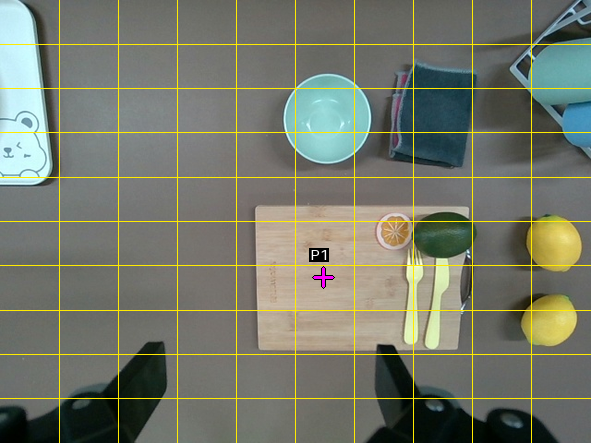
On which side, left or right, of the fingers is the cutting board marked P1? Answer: right
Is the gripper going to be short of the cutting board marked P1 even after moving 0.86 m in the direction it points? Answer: No
